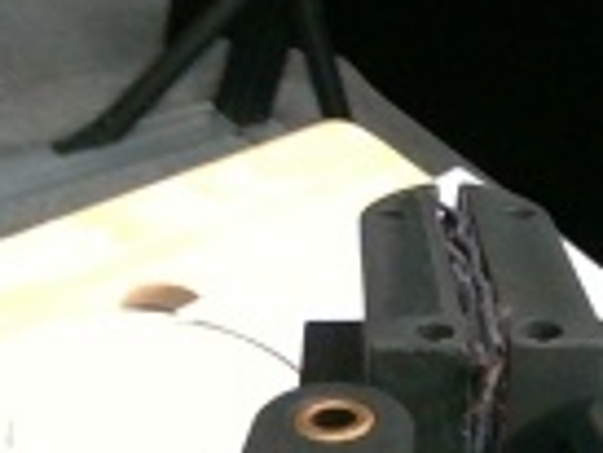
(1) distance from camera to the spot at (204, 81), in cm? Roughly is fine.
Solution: Approximately 184 centimetres.
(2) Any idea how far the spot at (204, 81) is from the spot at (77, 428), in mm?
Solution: Approximately 1554 millimetres.
